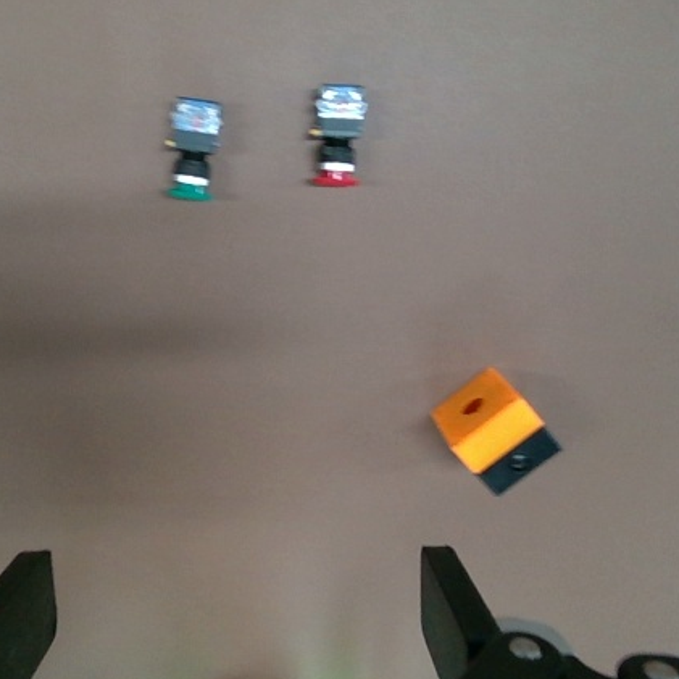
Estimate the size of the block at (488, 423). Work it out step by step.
Physical size: about 9.3 cm
Edge pixels: (460, 387), (525, 471)
Apparent size = sqrt((525 - 460)^2 + (471 - 387)^2) = 106 px
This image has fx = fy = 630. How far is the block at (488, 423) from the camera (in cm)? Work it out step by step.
Depth = focal length * physical size / apparent size = 630 * 9.3 / 106 = 55.3 cm
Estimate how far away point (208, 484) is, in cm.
61.4
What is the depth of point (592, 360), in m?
0.582
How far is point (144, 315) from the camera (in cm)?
56.1
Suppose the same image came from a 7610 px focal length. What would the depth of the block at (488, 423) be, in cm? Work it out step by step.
Depth = focal length * physical size / apparent size = 7610 * 9.3 / 106 = 667.7 cm
